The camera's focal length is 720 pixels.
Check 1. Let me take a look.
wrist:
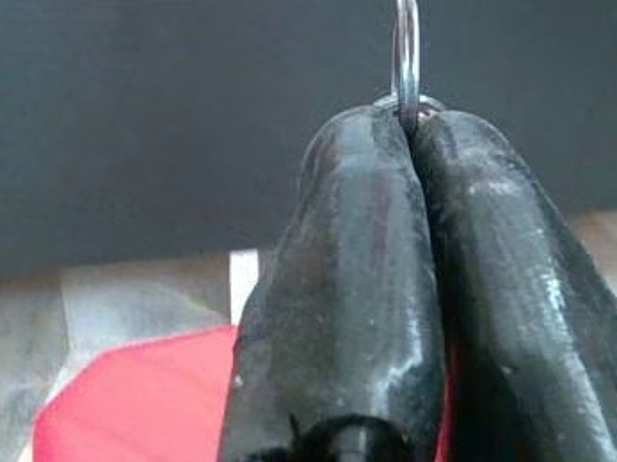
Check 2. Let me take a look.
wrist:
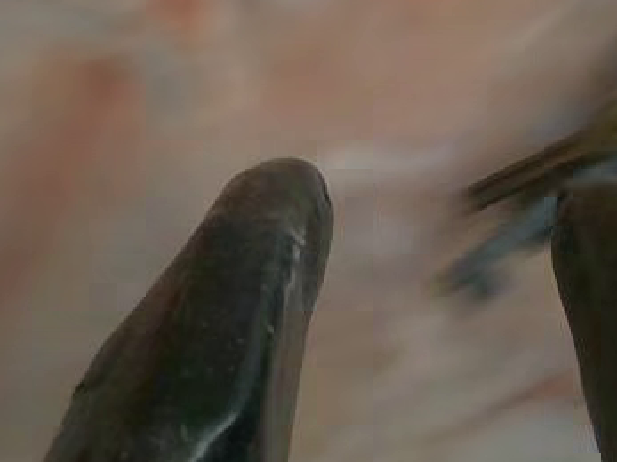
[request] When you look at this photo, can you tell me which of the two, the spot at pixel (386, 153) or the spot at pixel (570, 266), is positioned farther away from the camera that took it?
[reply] The spot at pixel (386, 153) is further.
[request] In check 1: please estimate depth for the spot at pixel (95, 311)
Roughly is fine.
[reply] Somewhere near 1086 millimeters.
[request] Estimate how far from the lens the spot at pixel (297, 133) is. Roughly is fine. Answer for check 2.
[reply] Looks like 163 millimeters.
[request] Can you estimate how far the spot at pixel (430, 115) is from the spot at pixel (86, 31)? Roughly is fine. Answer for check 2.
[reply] About 80 millimeters apart.
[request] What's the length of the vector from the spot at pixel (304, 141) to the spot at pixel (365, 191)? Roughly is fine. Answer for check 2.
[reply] The distance is about 18 millimeters.
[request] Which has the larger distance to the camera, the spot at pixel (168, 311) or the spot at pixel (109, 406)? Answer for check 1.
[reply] The farther one is the spot at pixel (168, 311).
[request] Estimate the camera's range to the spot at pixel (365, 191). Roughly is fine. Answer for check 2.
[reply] 166 millimeters, roughly.
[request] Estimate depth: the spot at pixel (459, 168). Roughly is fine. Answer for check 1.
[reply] Close to 71 millimeters.
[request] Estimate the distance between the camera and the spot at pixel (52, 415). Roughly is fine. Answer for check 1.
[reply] The camera is 392 millimeters from the spot at pixel (52, 415).
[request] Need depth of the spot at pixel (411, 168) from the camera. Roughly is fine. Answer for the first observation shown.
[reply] 72 millimeters.
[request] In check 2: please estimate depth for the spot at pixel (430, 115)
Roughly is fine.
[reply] Estimated at 156 millimeters.
